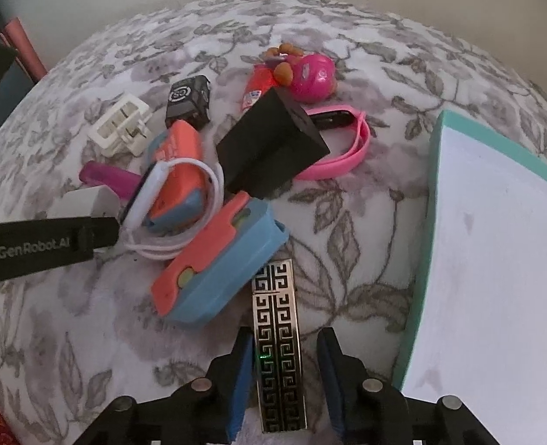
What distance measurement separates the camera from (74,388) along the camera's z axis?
0.111 metres

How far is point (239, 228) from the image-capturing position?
0.374 ft

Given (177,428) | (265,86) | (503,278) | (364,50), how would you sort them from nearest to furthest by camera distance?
(177,428) < (503,278) < (265,86) < (364,50)

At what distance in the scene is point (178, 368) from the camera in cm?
11.6

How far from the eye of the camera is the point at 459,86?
19.0 centimetres

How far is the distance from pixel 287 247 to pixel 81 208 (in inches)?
5.18

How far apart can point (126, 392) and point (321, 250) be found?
13.6 centimetres

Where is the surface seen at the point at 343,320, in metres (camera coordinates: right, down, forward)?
(0.034, 0.046, 0.119)

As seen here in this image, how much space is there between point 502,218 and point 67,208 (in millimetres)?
287

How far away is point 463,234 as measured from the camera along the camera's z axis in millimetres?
128

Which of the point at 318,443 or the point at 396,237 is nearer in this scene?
the point at 318,443

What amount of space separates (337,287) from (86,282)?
15.8cm

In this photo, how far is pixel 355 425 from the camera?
0.054 m

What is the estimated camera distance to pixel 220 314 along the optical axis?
12.7 cm

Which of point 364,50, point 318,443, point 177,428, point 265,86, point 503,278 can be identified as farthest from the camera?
point 364,50

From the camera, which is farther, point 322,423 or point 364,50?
point 364,50

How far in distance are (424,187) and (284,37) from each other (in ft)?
0.720

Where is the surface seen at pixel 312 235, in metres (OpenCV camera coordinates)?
(0.021, 0.007, 0.141)

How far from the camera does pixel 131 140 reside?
0.589ft

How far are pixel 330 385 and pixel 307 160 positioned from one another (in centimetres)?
10.0

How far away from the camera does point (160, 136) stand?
166 millimetres

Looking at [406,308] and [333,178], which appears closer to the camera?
[406,308]

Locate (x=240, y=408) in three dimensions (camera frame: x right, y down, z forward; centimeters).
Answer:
(-1.1, 5.8, 6.9)
